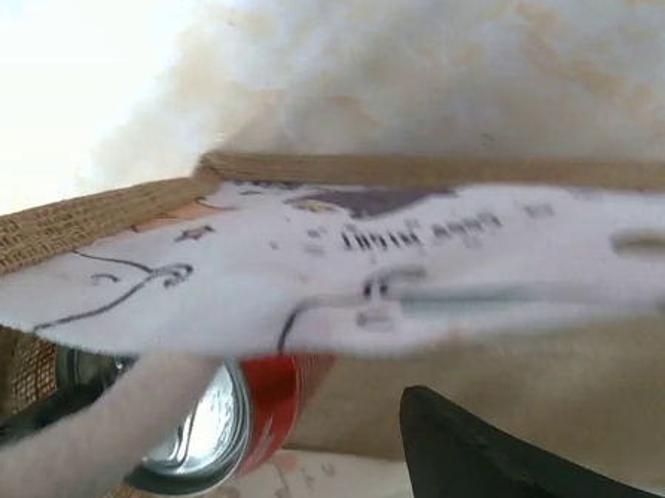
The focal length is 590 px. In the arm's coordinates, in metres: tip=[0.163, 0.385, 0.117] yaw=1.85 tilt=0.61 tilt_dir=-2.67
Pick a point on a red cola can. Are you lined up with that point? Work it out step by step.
Red cola can: pixel (189, 460)
Where the gripper would land if lowered straight down: (245, 391)
Gap right in the image: about -0.013 m
Gap up in the image: about -0.018 m
Image right, in the arm's axes = (cos(yaw), sin(yaw)) = (cos(1.85), sin(1.85)) = (-0.276, 0.961)
Image up, in the arm's axes = (-sin(yaw), cos(yaw)) = (-0.961, -0.276)
Move = gap right * image right + gap up * image up = -0.013 * (-0.276, 0.961) + (-0.018) * (-0.961, -0.276) = (0.021, -0.008) m
Target = tip + move = (0.163, 0.385) + (0.021, -0.008) = (0.184, 0.377) m
Distance to move = sqrt(0.021^2 + (-0.008)^2) = 0.022 m
Lined up (within 0.02 m)? 0.022 >= 0.02, so no
